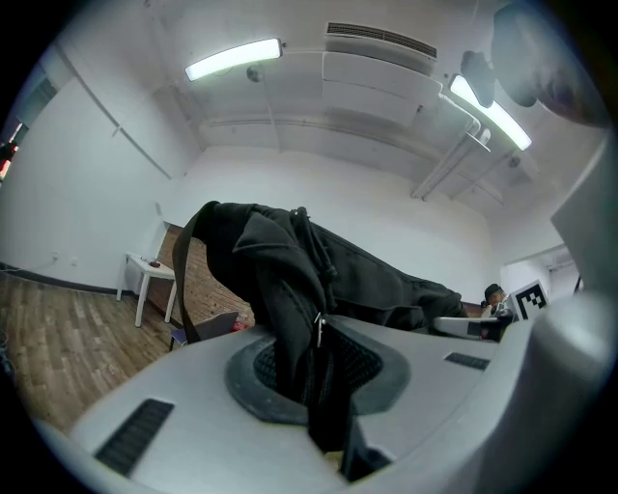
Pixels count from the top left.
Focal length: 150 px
Find the depth of the point at column 210, row 132. Answer in metres. Format: JSON
Answer:
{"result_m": 1.9}
What's the distance to the point at column 250, row 126 from the camera position, in metres? Format: JSON
Answer:
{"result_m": 1.7}
the depth at the point at column 240, row 197, in metres? Format: JSON
Answer:
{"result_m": 1.8}
Is the point at column 294, row 143 more remote from the camera than the point at column 405, row 135? Format: JSON
Answer:
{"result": true}
Estimate how far from the lens the point at column 385, row 225 is. Answer in metres. Format: JSON
Answer:
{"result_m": 1.6}
How much distance lies between the point at column 385, row 225 and the point at column 425, row 208, point to point, in metres? Format: JSON
Answer:
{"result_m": 0.7}
Find the distance between the point at column 425, row 208 and the camera. Answer in metres. Format: JSON
Answer:
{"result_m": 1.7}
